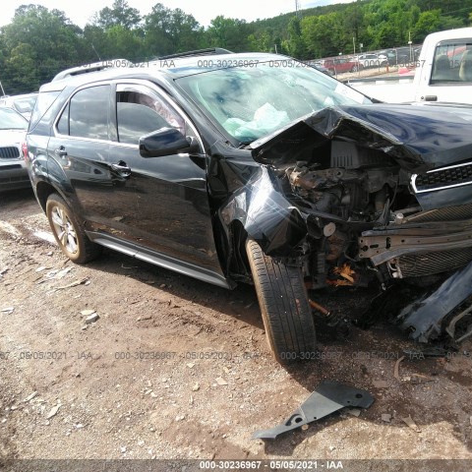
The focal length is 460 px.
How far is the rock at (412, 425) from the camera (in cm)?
231.2
